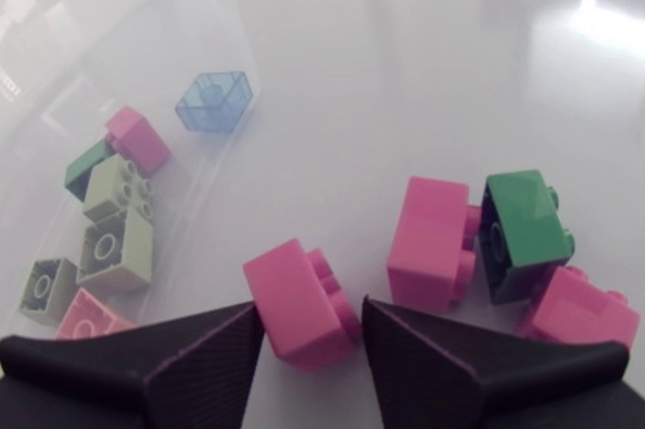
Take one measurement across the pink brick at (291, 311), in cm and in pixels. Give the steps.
Physical span: about 2.5 cm
Opposite edges: (264, 325), (340, 287)
Span in the image = sqrt((340 - 264)^2 + (325 - 287)^2) = 85 px
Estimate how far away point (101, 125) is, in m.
0.259
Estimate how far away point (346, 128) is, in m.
0.168
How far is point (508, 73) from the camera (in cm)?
16.2
